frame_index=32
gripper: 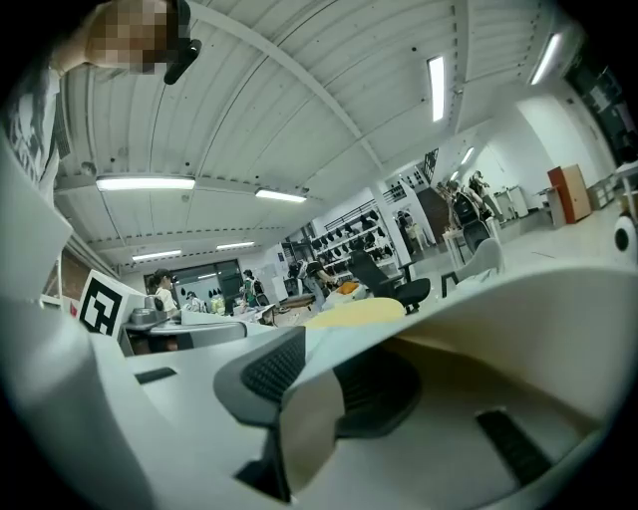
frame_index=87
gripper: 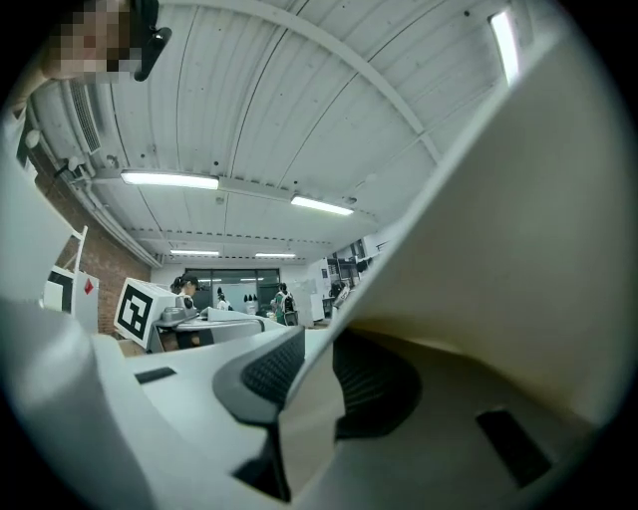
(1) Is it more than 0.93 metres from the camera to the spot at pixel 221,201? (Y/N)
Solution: Y
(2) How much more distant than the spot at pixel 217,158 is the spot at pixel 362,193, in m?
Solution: From the viewpoint, the spot at pixel 362,193 is farther than the spot at pixel 217,158 by approximately 1.25 metres.
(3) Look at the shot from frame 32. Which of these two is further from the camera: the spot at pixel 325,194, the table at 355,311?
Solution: Comparing how far the spot at pixel 325,194 and the table at 355,311 are from the camera, the farther is the spot at pixel 325,194.
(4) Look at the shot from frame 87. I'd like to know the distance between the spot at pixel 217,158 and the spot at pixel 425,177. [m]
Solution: The vector from the spot at pixel 217,158 to the spot at pixel 425,177 has a length of 3.48 metres.
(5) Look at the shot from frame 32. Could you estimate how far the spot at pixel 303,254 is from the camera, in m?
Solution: The spot at pixel 303,254 lies at roughly 5.40 metres from the camera.
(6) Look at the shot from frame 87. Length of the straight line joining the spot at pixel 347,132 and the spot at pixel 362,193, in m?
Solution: A string stretched from the spot at pixel 347,132 to the spot at pixel 362,193 would measure 1.38 metres.
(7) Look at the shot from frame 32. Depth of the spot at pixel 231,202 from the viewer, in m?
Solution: The spot at pixel 231,202 sits 2.81 metres from the camera.
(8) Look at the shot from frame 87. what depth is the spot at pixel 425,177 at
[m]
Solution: The distance between the camera and the spot at pixel 425,177 comes out to 2.40 metres.
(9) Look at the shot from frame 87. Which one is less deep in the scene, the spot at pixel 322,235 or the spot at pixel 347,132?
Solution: The nearer to the camera, of the spot at pixel 322,235 and the spot at pixel 347,132, is the spot at pixel 347,132.
